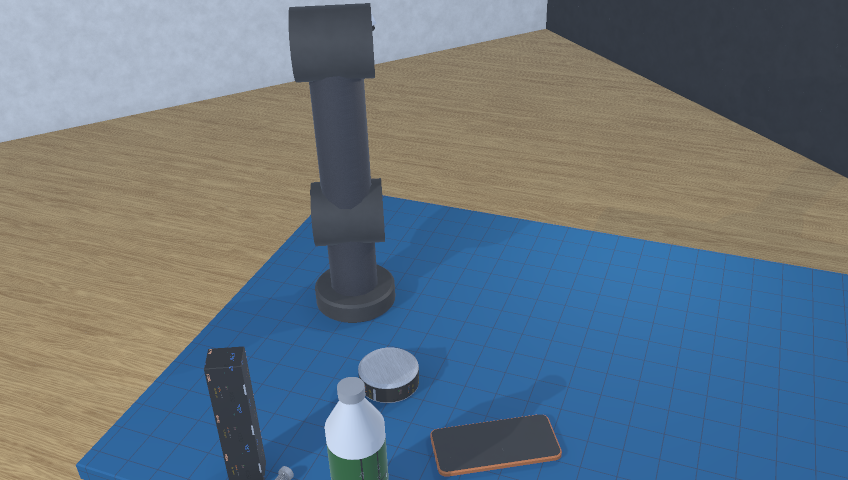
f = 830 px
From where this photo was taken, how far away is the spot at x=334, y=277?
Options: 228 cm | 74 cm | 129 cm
129 cm
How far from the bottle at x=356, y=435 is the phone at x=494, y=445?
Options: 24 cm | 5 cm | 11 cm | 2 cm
24 cm
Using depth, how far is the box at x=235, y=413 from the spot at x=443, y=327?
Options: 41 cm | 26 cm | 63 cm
41 cm
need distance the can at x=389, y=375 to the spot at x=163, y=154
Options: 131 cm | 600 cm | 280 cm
280 cm
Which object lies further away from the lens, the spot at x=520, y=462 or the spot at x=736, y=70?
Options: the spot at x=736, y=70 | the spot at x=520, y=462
the spot at x=736, y=70
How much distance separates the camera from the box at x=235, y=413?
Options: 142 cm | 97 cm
97 cm
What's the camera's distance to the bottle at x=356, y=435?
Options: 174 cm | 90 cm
90 cm
